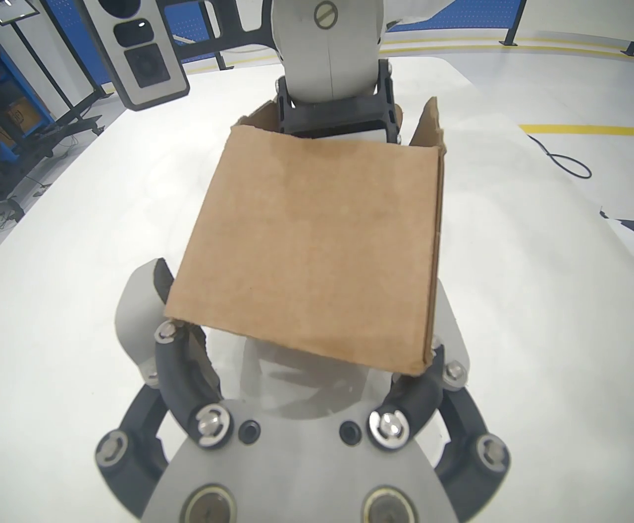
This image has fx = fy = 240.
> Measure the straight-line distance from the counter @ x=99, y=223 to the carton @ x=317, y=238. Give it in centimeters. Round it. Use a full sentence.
The direct distance between the counter @ x=99, y=223 and the carton @ x=317, y=238 works out to 26 cm.
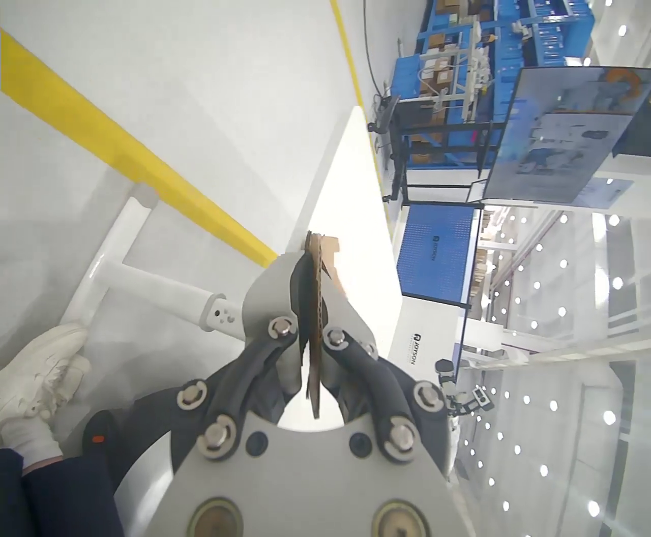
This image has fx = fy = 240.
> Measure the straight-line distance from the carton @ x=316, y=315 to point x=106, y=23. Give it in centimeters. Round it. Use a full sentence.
The direct distance between the carton @ x=316, y=315 and point x=106, y=23 works out to 86 cm.
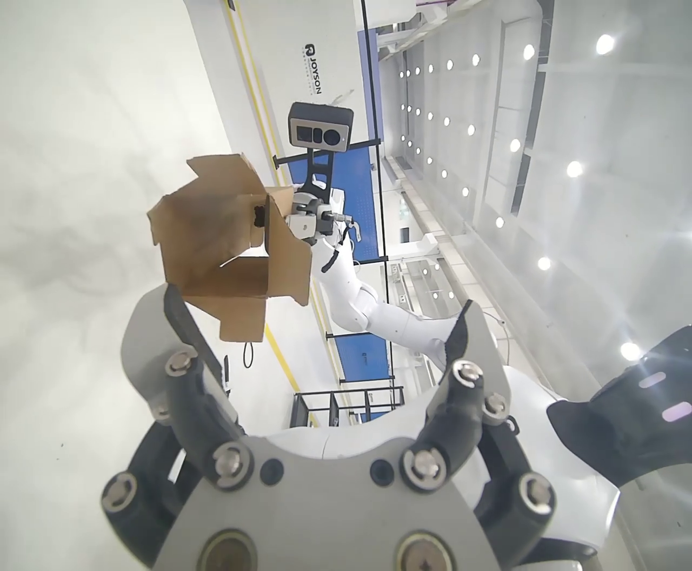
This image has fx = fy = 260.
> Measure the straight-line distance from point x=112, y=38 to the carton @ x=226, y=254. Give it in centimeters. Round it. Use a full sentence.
The direct distance between point x=112, y=38 and the carton @ x=226, y=254 works out to 33 cm.
